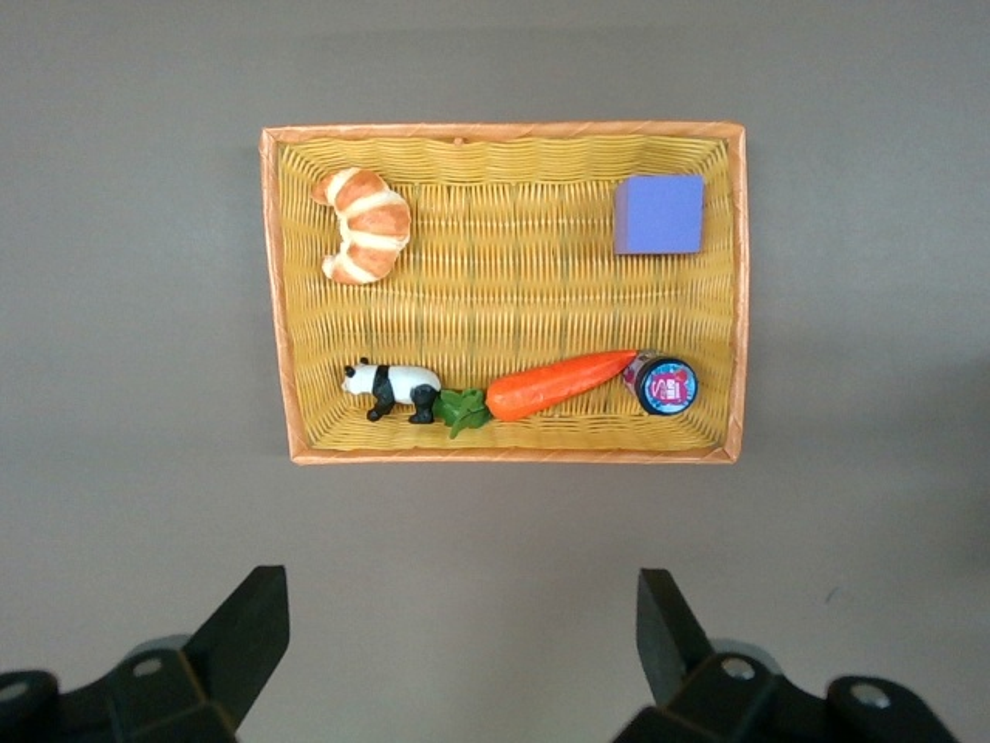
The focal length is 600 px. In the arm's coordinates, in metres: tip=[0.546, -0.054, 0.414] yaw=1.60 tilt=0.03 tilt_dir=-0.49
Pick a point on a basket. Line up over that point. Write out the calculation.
Basket: at (506, 282)
Going straight down, the gripper lands at: (496, 397)
Error right in the picture ≈ 0.011 m
Error up in the picture ≈ 0.104 m
Picture right, in the arm's axes = (cos(yaw), sin(yaw)) = (cos(1.60), sin(1.60)) = (-0.029, 1.000)
Picture up, in the arm's axes = (-sin(yaw), cos(yaw)) = (-1.000, -0.029)
Move = error right × picture right + error up × picture up = 0.011 × (-0.029, 1.000) + 0.104 × (-1.000, -0.029) = (-0.104, 0.008) m
Goal = tip + move = (0.546, -0.054) + (-0.104, 0.008) = (0.442, -0.046) m
Length of the move = √((-0.104)² + 0.008²) = 0.104 m
Already lined up (within 0.02 m)? 0.104 ≥ 0.02, so no
